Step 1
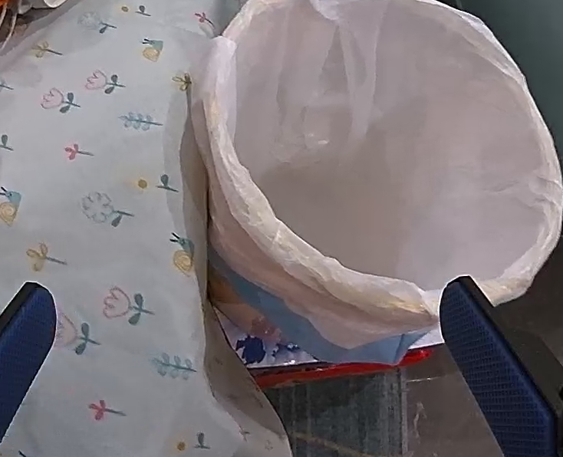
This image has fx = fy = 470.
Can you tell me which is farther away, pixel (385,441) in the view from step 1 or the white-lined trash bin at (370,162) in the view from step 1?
pixel (385,441) in the view from step 1

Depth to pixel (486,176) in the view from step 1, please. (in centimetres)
36.1 cm

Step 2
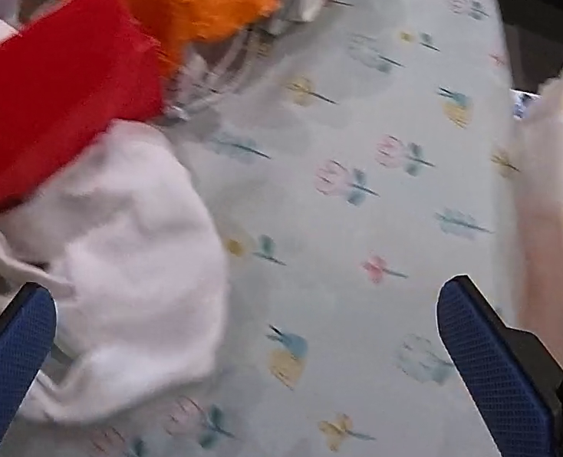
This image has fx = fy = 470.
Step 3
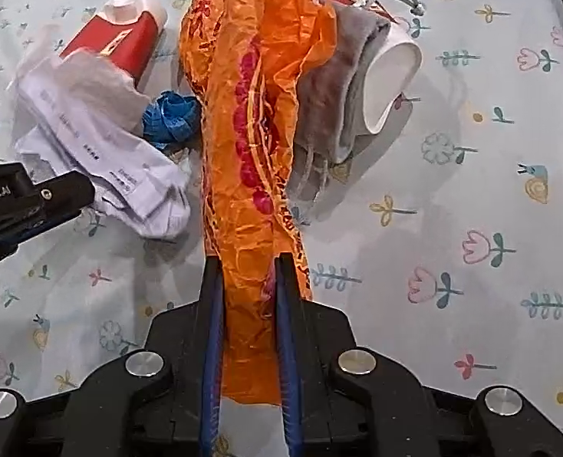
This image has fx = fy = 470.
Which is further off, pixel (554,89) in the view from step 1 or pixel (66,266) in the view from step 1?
pixel (554,89) in the view from step 1

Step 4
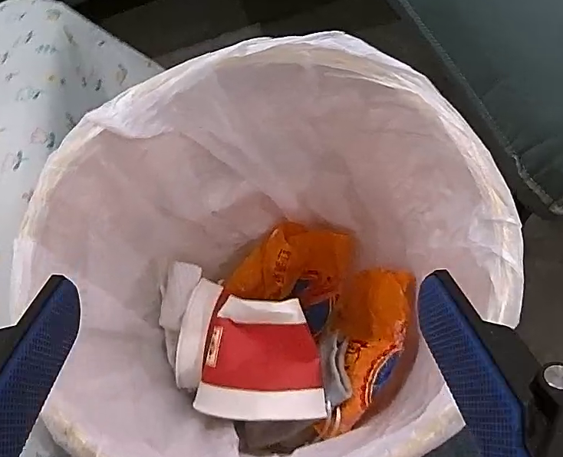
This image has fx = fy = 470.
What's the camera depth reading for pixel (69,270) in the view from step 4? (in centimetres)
25.0 cm

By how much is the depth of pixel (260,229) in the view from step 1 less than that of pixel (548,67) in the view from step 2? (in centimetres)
58.7 cm

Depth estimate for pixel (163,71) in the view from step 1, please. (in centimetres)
27.5 cm

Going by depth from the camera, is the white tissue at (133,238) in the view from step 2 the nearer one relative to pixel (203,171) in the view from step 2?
yes

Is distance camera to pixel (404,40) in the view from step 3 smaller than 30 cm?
yes

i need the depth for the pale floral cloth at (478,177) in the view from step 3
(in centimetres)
20.8 cm

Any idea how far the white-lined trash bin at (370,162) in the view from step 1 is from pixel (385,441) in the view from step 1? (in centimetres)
44.0 cm

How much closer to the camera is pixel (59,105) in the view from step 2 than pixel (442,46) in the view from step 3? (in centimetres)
10.6 cm

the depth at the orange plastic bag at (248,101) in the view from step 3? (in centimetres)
13.0 cm

